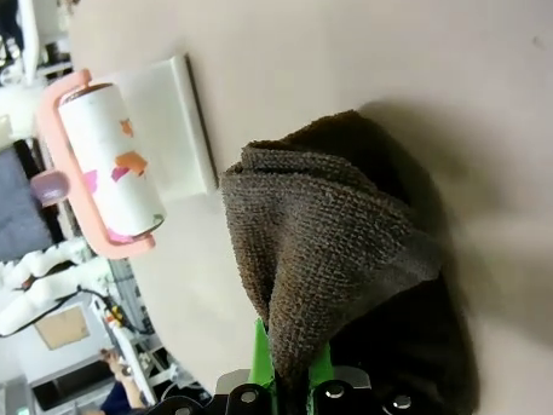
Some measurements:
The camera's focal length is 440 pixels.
The z-distance from the camera to the spot at 243,399 is 9.6 cm.
Between the spot at 413,128 and the spot at 230,259, the one more in the foreground is the spot at 413,128.
In camera coordinates, the spot at 549,188 has a depth of 12.7 cm.
Between the spot at 111,24 and the spot at 184,343, the one lying at greater depth is the spot at 184,343.
The picture puts the spot at 382,280 at a depth of 11.3 cm.
As the crow flies, the spot at 230,259 to the spot at 382,280 is 26.6 cm.
